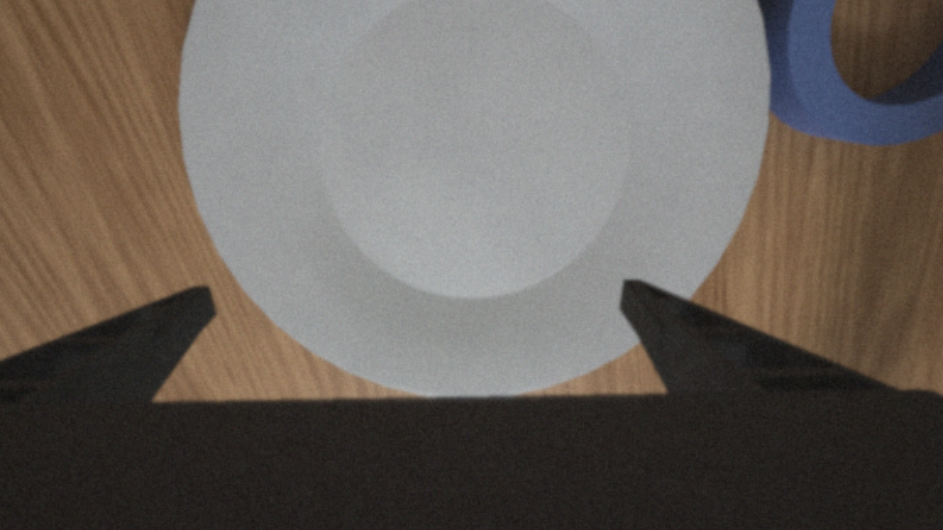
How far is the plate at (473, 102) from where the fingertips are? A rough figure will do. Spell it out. four inches
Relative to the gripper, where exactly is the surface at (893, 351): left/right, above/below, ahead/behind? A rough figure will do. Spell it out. right by eleven inches, down by four inches, forward by four inches
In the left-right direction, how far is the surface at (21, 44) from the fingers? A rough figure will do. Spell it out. left by seven inches
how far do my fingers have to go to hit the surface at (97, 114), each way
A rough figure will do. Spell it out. left by six inches, up by one inch, forward by four inches
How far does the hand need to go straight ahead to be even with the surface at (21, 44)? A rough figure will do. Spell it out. four inches
